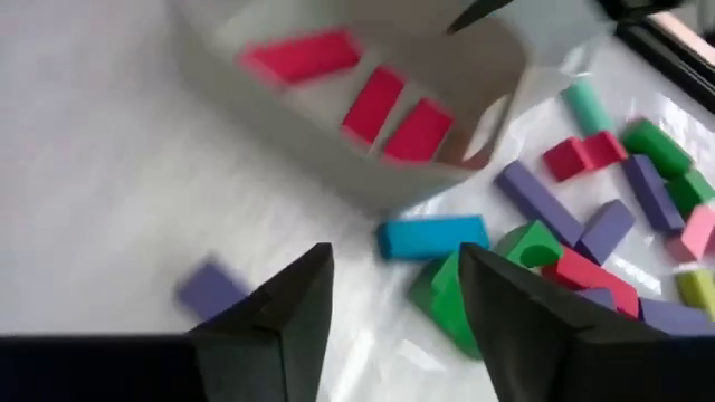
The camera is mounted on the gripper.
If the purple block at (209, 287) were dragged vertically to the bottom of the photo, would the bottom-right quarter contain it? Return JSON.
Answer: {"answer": "no"}
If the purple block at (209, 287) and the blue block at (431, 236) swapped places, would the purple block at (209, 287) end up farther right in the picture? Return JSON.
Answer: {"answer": "yes"}
